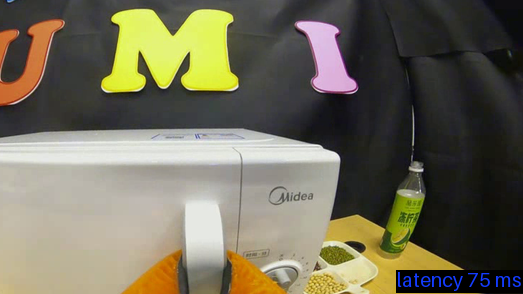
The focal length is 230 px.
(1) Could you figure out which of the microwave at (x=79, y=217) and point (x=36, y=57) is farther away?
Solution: point (x=36, y=57)
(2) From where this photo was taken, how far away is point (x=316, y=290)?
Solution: 25.7 cm
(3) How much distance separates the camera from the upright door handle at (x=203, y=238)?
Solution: 10.3 cm
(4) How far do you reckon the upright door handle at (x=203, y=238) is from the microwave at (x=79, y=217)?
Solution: 7.7 cm
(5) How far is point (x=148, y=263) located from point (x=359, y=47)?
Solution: 87.1 cm
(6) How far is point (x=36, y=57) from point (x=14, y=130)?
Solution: 23.3 cm
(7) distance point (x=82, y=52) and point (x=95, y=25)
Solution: 9.7 cm
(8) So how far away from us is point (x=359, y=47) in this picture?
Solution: 69.6 cm
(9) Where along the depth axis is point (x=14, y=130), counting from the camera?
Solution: 31.3 cm
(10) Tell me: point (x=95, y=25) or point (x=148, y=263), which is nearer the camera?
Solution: point (x=148, y=263)
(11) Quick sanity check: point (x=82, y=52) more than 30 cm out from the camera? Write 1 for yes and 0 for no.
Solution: 1
